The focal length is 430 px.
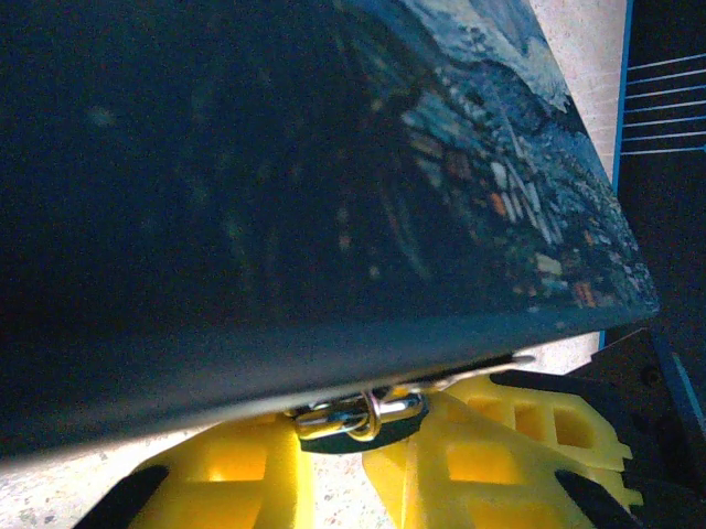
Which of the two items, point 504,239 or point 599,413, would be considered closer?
point 504,239

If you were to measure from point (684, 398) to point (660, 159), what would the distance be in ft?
1.784

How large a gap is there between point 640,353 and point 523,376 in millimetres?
46

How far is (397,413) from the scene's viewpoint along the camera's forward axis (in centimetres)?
7.7

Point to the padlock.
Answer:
(355, 421)

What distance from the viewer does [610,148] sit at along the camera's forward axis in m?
0.511

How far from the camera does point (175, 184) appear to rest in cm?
4.0

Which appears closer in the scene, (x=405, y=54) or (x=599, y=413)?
(x=405, y=54)

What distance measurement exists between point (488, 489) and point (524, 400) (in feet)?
0.235

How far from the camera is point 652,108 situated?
0.551 metres

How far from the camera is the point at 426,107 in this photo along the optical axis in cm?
6.1

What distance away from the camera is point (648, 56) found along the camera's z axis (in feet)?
1.809

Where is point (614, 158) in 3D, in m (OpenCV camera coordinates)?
(0.340, -0.137, 0.552)

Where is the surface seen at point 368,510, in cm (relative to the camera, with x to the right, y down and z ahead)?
(0.9, 13.1, 22.6)

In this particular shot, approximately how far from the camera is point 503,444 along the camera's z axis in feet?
0.224

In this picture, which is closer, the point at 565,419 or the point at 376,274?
the point at 376,274

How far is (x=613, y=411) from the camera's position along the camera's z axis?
0.122m

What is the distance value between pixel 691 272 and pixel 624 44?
0.298 meters
